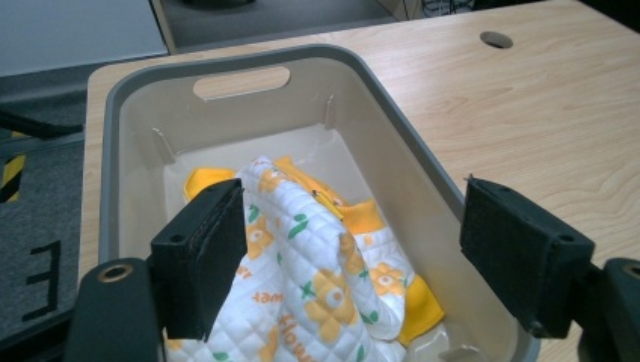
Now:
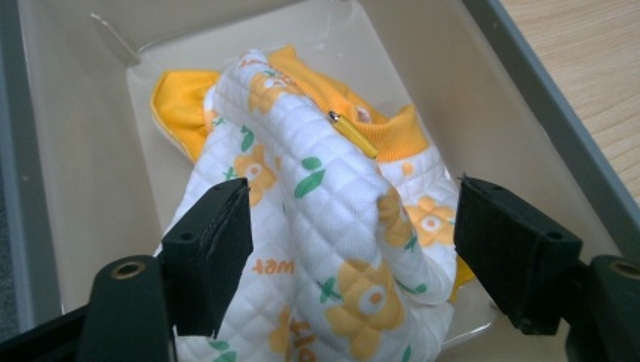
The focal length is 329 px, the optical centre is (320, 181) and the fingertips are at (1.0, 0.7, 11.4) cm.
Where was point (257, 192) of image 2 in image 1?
[257, 249]
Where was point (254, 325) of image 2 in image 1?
[250, 339]
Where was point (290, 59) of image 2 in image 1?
[288, 165]
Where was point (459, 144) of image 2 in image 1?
[408, 229]
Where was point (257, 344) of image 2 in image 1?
[250, 357]
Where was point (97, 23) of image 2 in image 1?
[155, 134]
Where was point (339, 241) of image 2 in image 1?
[316, 259]
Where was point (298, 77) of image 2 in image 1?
[293, 175]
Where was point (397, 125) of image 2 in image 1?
[361, 209]
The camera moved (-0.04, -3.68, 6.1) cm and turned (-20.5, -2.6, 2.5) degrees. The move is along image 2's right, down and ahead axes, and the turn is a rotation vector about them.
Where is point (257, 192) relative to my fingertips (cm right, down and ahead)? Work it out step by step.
Same point in image 1: (257, 249)
Lens distortion: small
With the camera's turn undone = (257, 249) rotated by (20.5, 2.6, -2.5) degrees = (273, 132)
Parallax in y = 132 - 192 = -60 px
Pixels from centre = 132 - 181 = -49 px
Depth = (focal length · move down - pixels from centre · move ahead) / parallax = (329 · (-3.68) - (-49) · 6.1) / (-60) = (-1210.72 - (-298.9)) / (-60) = -911.82 / (-60) = 15.2 cm
Right of the camera = (x - centre x) · depth / focal length = (257 - 320) · 15.2 / 329 = -2.9 cm
Down from the camera = (y - centre y) · depth / focal length = (192 - 181) · 15.2 / 329 = 0.5 cm
Offset = (right, down, depth) - fingertips = (-2.9, 0.5, 15.2) - (1.0, 0.7, 11.4) = (-3.9, -0.2, 3.8) cm
Between the fingers? no
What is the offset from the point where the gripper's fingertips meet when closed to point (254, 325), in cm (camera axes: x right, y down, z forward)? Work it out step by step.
Same point in image 1: (250, 339)
Lens distortion: small
With the camera's turn undone = (250, 339) rotated by (20.5, 2.6, -2.5) degrees = (275, 212)
Parallax in y = 212 - 325 = -113 px
Pixels from centre = 212 - 181 = 31 px
Depth = (focal length · move down - pixels from centre · move ahead) / parallax = (329 · (-3.68) - 31 · 6.1) / (-113) = (-1210.72 - 189.1) / (-113) = -1399.82 / (-113) = 12.4 cm
Right of the camera = (x - centre x) · depth / focal length = (254 - 320) · 12.4 / 329 = -2.5 cm
Down from the camera = (y - centre y) · depth / focal length = (325 - 181) · 12.4 / 329 = 5.4 cm
Offset = (right, down, depth) - fingertips = (-2.5, 5.4, 12.4) - (1.0, 0.7, 11.4) = (-3.5, 4.7, 1.0) cm
Between the fingers? no
